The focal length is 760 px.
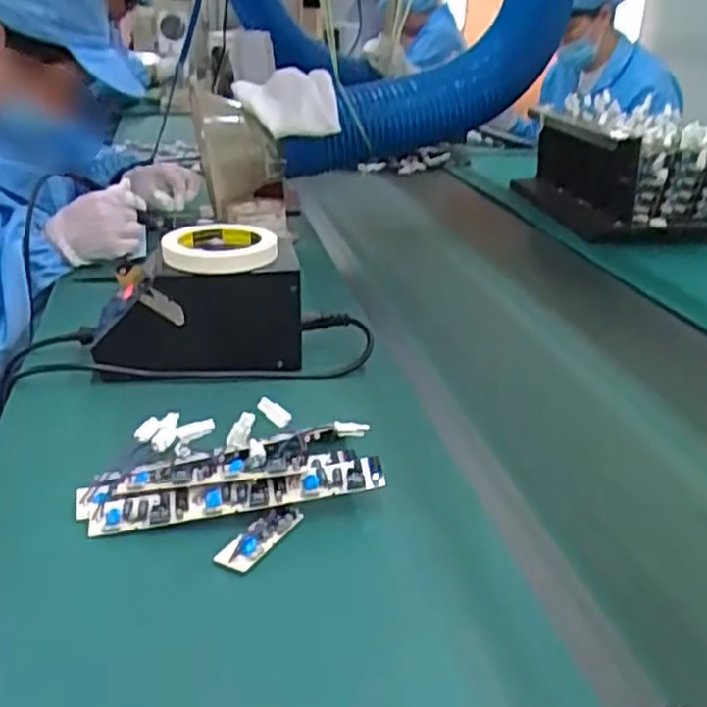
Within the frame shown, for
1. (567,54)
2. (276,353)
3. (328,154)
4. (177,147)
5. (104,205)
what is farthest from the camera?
(567,54)

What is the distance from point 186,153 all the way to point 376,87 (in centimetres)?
61.6

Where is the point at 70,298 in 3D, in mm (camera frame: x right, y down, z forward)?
(-355, -69, 960)

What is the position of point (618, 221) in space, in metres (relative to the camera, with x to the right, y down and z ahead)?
(0.416, -0.208, 1.184)

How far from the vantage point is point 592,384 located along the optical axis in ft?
2.378

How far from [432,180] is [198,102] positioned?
681 mm

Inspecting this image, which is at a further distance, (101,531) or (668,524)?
(668,524)

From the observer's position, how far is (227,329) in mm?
689

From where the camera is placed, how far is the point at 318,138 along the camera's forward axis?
1077 mm

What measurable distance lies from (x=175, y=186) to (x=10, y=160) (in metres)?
0.222

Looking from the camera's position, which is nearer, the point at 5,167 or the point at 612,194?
the point at 5,167

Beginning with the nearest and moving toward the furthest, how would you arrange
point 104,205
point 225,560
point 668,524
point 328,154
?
point 225,560 < point 668,524 < point 104,205 < point 328,154

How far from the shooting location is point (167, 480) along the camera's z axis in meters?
0.500

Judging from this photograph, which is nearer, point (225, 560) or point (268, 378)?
point (225, 560)

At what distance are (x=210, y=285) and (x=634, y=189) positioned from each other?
756 mm

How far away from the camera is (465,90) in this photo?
3.875ft

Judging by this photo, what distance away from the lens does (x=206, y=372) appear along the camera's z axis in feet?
2.274

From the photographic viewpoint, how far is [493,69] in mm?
1193

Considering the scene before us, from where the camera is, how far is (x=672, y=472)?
602 mm

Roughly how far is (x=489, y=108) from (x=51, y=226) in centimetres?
69.0

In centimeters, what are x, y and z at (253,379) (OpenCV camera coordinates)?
(-9.2, 2.4, 70.0)

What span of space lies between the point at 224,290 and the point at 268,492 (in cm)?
23.5

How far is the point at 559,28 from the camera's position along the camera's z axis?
121.5cm
